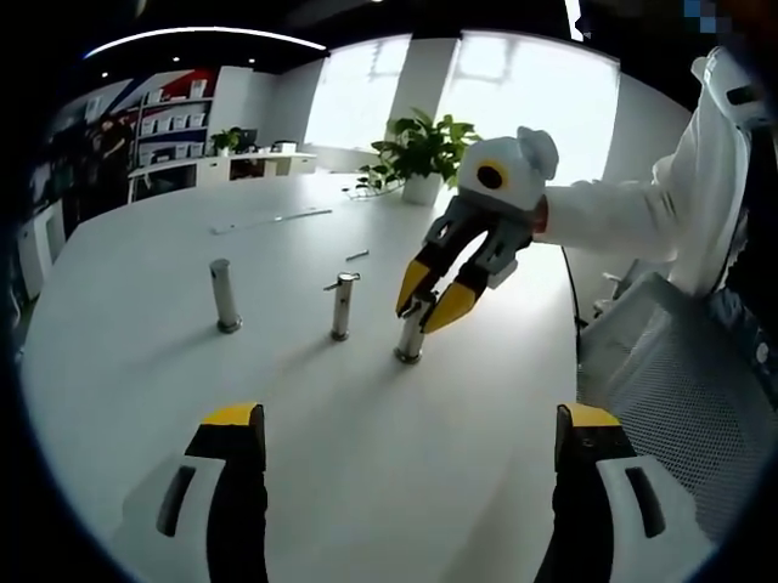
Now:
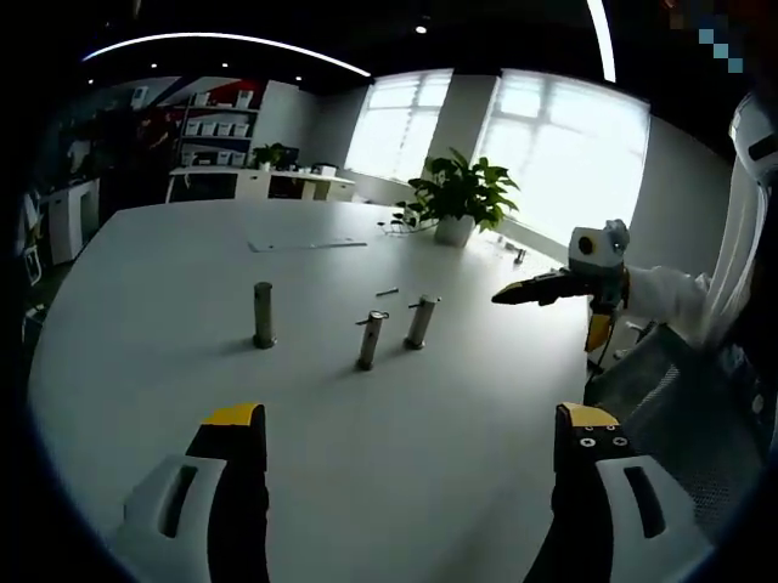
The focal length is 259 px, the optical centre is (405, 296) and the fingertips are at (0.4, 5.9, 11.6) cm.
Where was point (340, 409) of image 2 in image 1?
[319, 388]
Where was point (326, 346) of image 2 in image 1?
[295, 321]
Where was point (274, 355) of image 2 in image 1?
[240, 338]
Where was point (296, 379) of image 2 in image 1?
[266, 361]
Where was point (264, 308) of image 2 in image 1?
[223, 288]
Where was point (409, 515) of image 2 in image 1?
[412, 501]
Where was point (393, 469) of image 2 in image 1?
[386, 449]
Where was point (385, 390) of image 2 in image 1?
[365, 361]
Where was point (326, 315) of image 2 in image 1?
[293, 288]
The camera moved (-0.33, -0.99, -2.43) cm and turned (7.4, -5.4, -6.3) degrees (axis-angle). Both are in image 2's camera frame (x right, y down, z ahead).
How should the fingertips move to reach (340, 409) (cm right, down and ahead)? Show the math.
In image 1: (319, 388)
Lens distortion: too large to triangulate
Depth by eye ~ 20.0 cm
Right of the camera ~ -5.5 cm
Down from the camera ~ 9.6 cm
Offset = (right, down, depth) - fingertips = (-5.5, 9.6, 20.0) - (0.4, 5.9, 11.6) = (-5.9, 3.7, 8.4) cm
If I closed now, would that point be between the fingertips? no
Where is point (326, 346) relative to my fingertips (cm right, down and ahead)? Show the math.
In image 1: (295, 321)
Lens distortion: small
Corrected for the turn = (295, 321) rotated by (-7.4, 5.4, 6.3) degrees = (317, 343)
Shift in x = 317 - 326 = -9 px, too small to triangulate
Depth by eye ~ 26.7 cm
Right of the camera ~ -8.5 cm
Down from the camera ~ 5.4 cm
Offset = (right, down, depth) - fingertips = (-8.5, 5.4, 26.7) - (0.4, 5.9, 11.6) = (-8.9, -0.5, 15.1) cm
If I closed now, would that point be between the fingertips? no
